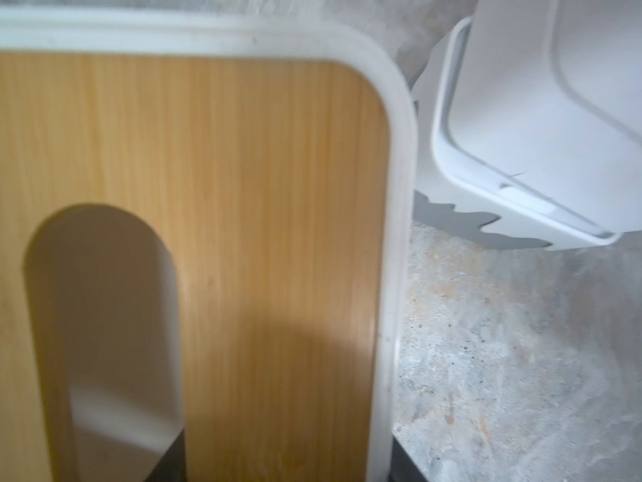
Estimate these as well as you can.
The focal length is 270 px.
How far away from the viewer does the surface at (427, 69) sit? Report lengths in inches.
Around 9.1 inches.

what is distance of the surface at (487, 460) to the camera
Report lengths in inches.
Around 11.7 inches.

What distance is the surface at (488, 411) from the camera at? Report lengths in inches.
Around 11.9 inches.

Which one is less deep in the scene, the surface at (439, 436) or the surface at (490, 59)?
The surface at (490, 59).

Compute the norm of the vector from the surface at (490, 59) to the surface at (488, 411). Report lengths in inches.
Around 12.0 inches.

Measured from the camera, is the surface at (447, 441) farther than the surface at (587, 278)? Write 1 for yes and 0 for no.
0

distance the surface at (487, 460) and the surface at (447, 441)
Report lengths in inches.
Around 2.1 inches.

